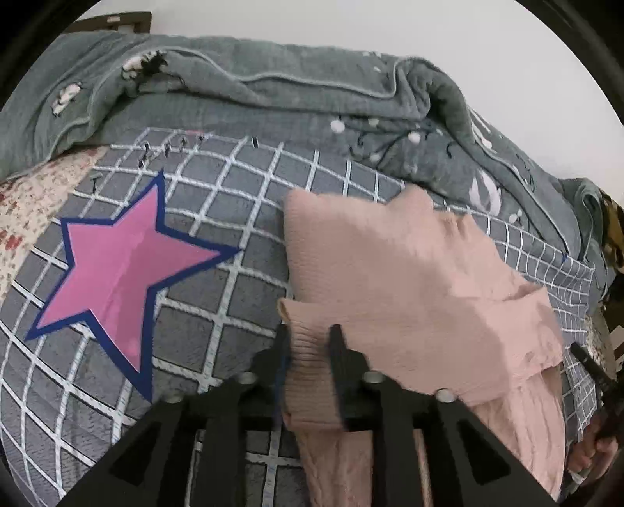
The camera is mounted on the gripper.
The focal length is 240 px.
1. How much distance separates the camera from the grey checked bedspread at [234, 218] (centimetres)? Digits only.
18.7
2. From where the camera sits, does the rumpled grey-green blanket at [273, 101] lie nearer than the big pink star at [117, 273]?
no
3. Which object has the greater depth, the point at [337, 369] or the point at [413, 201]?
point at [413, 201]
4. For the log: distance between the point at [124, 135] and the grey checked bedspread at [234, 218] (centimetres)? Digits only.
22.4
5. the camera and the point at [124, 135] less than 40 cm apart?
yes
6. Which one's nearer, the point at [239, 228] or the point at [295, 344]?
point at [295, 344]
